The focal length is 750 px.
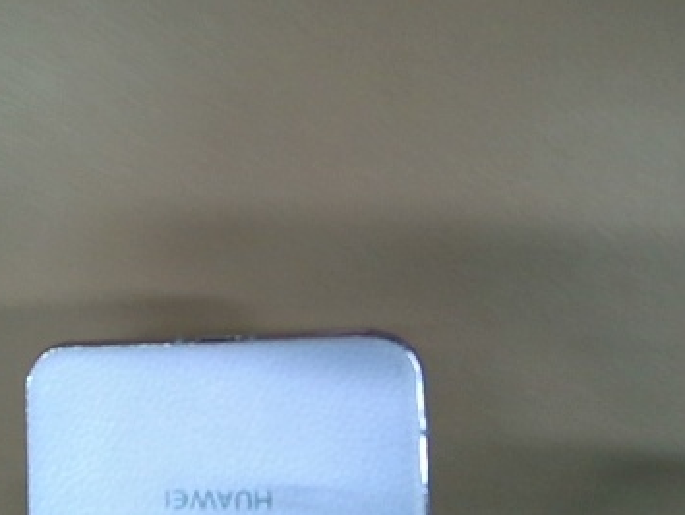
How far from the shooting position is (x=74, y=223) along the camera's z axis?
18.3 centimetres

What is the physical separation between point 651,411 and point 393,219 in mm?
92

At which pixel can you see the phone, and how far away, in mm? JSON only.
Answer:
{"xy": [229, 484], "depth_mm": 131}

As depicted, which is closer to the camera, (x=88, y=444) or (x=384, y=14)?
(x=88, y=444)

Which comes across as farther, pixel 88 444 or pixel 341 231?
pixel 341 231

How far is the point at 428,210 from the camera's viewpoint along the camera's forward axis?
0.20 meters

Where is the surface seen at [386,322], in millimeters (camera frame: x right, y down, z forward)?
(11, 17, 199)

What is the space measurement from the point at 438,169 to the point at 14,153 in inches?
4.18

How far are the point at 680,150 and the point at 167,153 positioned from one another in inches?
5.30

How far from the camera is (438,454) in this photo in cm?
20.5

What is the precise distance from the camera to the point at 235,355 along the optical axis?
0.13 m

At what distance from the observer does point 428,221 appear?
0.648 ft

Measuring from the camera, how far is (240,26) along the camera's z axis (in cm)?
18.5

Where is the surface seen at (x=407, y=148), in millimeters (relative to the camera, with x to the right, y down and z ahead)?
(16, -28, 195)

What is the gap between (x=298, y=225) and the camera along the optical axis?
19.2cm

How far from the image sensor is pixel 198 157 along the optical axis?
187 millimetres

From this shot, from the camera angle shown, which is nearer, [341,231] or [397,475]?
[397,475]

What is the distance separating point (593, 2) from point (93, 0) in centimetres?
12.5
